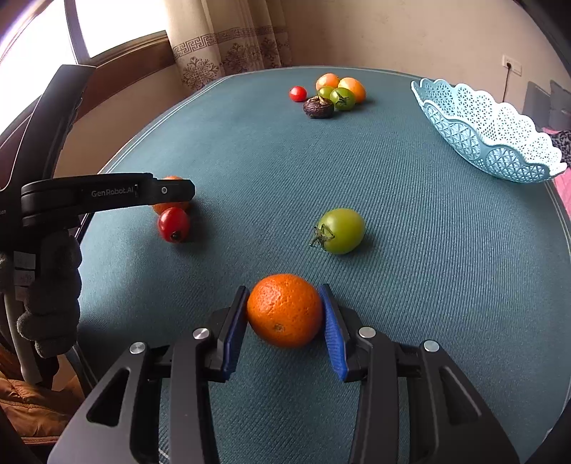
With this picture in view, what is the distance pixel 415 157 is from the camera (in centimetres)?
18.0

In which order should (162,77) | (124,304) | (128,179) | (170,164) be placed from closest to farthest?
1. (128,179)
2. (124,304)
3. (170,164)
4. (162,77)

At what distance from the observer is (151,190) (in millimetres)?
130

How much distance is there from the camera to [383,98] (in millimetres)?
275

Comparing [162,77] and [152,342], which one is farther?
[162,77]

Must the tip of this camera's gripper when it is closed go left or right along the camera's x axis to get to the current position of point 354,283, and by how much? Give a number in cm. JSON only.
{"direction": "right", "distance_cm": 4.2}

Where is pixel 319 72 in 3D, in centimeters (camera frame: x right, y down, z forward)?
(8.5, -38.4, 40.9)

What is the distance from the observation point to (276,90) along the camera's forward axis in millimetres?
347

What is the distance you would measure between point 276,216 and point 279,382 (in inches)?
4.56

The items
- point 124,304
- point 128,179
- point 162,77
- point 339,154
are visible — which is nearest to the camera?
point 128,179

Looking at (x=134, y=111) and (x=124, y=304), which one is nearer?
(x=124, y=304)

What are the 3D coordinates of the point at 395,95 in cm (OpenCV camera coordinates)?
(19.0, -23.7, 28.1)

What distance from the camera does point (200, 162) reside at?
23.4 centimetres

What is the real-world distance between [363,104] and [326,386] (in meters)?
0.332

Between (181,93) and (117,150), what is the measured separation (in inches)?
13.01

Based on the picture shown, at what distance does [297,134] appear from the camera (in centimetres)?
23.2

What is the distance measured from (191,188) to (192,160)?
89 mm

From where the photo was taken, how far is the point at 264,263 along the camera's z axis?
14.6 cm

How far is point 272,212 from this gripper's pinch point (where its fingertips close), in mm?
69

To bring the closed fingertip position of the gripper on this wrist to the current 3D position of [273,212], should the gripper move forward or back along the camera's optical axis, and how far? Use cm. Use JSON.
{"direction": "forward", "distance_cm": 4.1}

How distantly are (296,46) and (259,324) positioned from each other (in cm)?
161.4

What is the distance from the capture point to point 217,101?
36.7 cm

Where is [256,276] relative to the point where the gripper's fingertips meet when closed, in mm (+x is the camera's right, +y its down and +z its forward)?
(-18, -10, 12)

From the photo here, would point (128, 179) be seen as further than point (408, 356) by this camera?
Yes

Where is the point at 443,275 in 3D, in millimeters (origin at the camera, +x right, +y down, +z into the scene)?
(105, 26, 114)

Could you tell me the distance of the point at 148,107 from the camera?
1.687 ft
